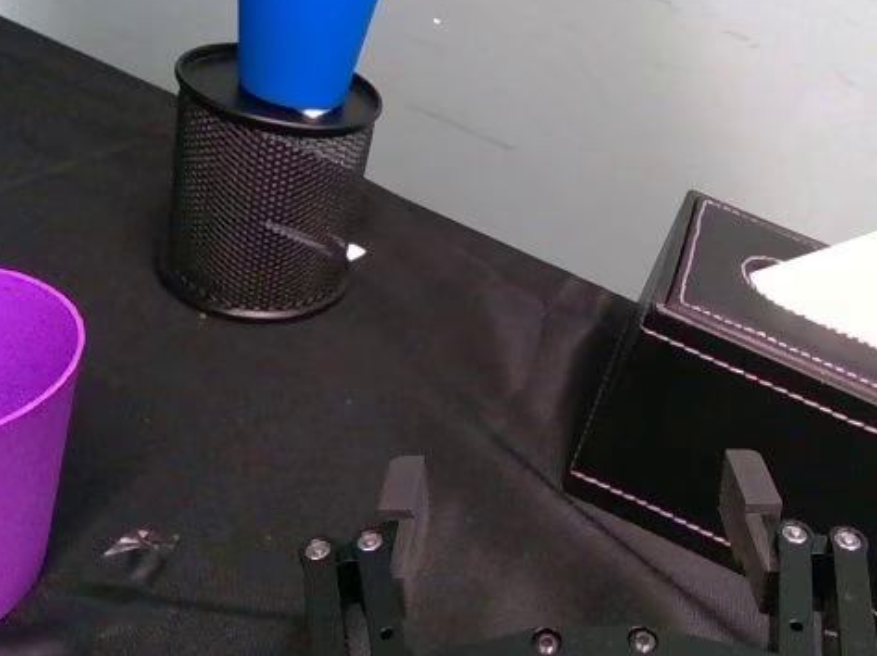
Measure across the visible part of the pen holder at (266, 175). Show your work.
Actual size ~ 7.6 cm
Edges: (173, 169), (356, 205)
Apparent size = sqrt((356 - 173)**2 + (205 - 169)**2) = 187 px
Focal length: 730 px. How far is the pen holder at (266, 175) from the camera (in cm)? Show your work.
Depth = focal length * actual size / apparent size = 730 * 7.6 / 187 = 29.7 cm
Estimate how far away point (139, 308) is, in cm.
30.9
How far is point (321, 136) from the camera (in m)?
0.286
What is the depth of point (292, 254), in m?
0.313
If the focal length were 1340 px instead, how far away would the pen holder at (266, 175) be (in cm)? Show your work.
Depth = focal length * actual size / apparent size = 1340 * 7.6 / 187 = 54.5 cm
